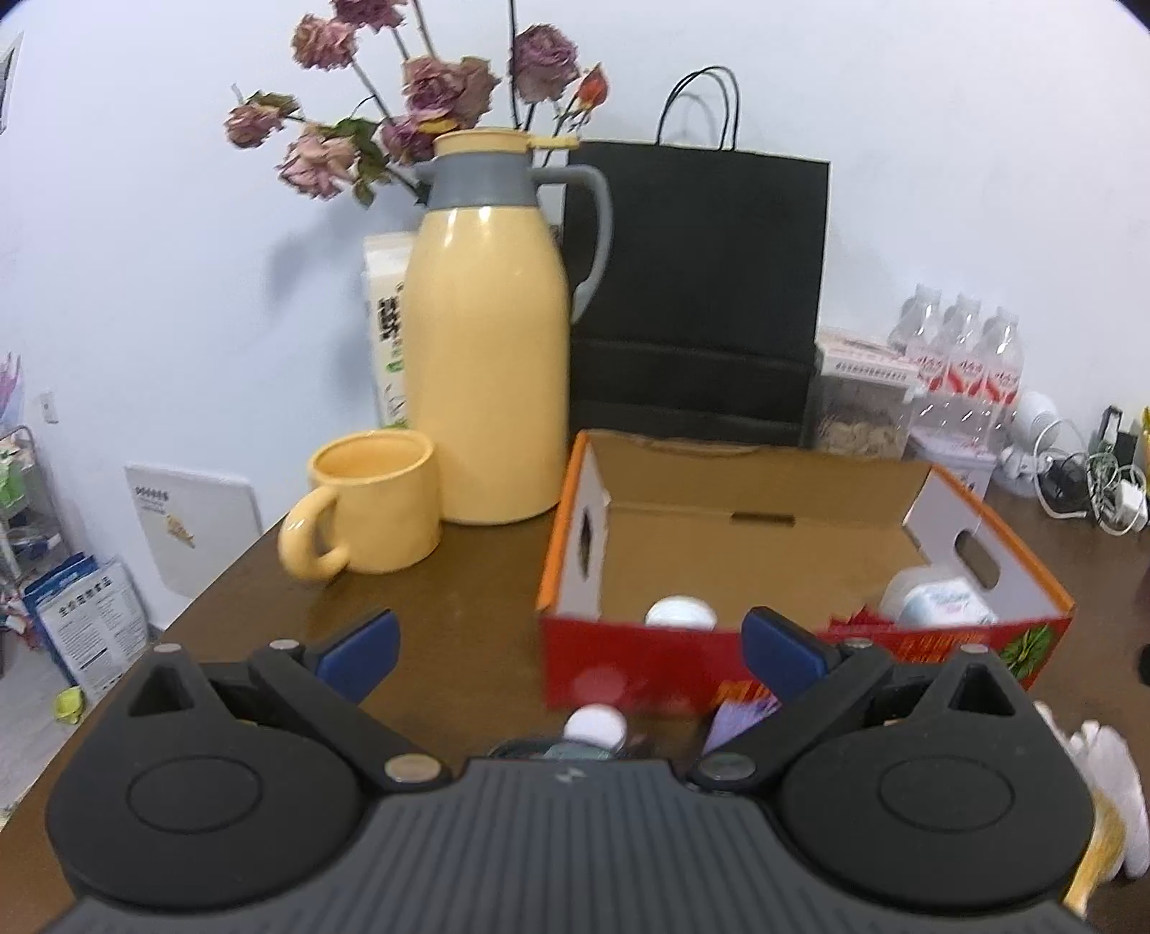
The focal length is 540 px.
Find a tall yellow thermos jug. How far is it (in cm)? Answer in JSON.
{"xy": [485, 319], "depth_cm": 36.5}
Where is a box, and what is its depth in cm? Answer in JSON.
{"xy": [864, 390], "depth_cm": 44.7}
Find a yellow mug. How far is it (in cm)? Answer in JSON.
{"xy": [373, 504], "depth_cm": 34.3}
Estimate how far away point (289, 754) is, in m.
0.055
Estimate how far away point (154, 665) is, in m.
0.071
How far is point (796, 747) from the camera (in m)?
0.063
